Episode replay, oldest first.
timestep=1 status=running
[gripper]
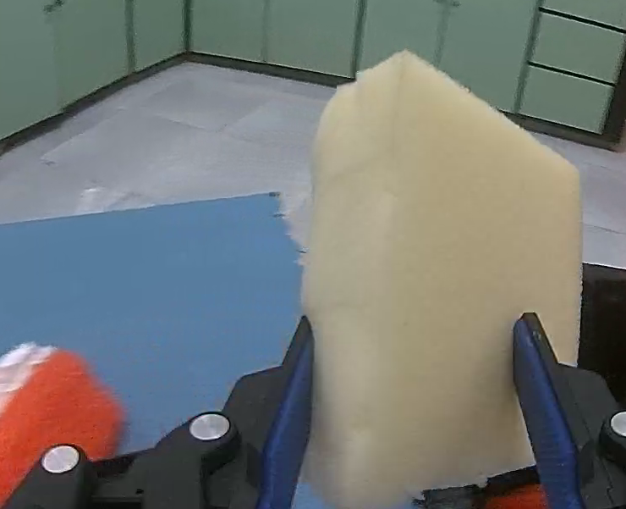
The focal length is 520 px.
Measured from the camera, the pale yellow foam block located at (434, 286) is 0.097m away.
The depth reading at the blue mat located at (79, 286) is 0.392m.
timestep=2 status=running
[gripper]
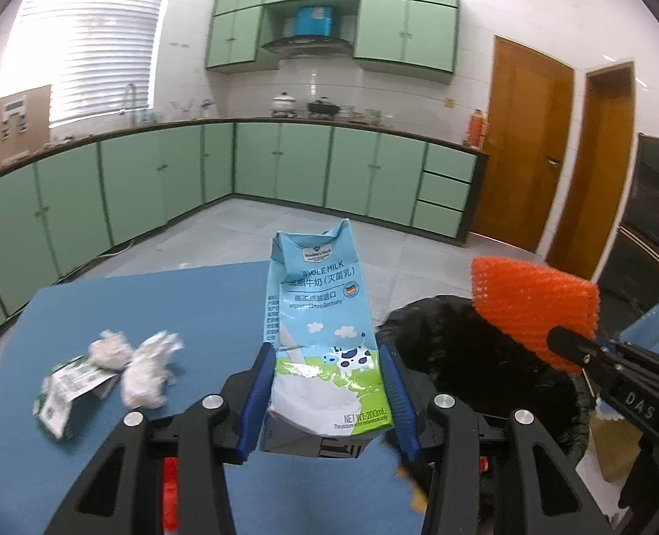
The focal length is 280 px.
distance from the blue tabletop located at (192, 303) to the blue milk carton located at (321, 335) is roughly 0.315m
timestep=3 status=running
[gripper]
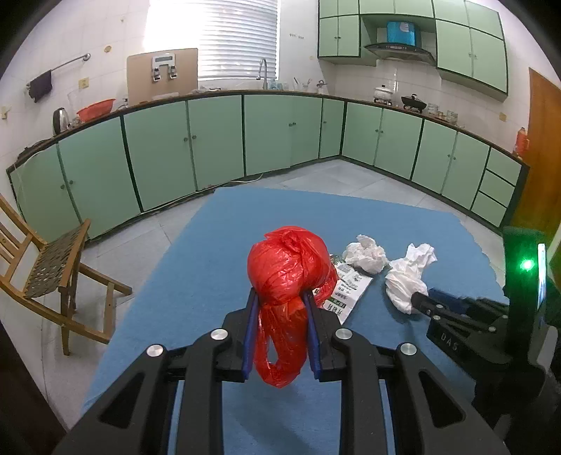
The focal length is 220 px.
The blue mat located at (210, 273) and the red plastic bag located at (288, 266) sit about 0.169m from each other.
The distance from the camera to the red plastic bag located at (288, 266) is 0.114m.
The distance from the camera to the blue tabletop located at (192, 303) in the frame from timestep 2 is 0.370m.
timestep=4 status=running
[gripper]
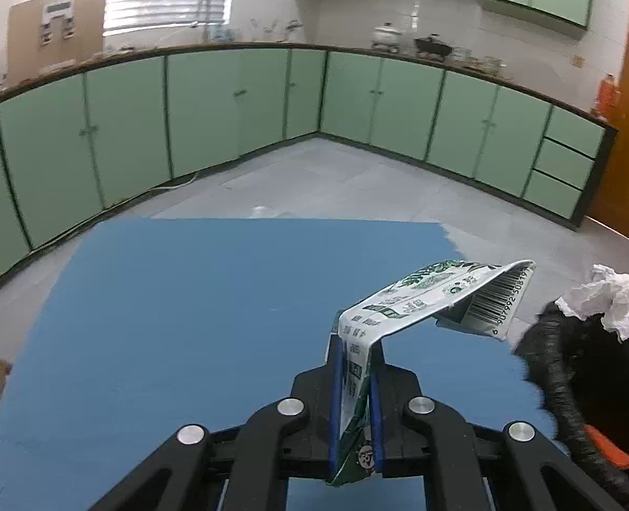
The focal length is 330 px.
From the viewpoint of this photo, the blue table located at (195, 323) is 0.304m away.
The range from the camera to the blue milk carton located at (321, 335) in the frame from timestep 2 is 0.125m.
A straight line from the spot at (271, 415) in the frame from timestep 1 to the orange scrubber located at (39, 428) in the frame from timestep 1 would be 0.207m long.
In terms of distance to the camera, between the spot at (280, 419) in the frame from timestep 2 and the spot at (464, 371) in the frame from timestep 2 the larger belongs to the spot at (464, 371) in the frame from timestep 2.
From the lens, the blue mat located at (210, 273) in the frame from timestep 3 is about 0.254m away.
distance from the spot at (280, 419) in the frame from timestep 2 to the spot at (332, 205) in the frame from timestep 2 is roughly 2.159m
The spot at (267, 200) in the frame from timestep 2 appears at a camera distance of 2.352m.
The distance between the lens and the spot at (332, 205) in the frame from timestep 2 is 2.178m.
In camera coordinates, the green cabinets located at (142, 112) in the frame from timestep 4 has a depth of 1.250m.
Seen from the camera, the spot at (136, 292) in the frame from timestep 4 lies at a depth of 0.329m.
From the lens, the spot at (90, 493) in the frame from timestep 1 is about 0.070m away.
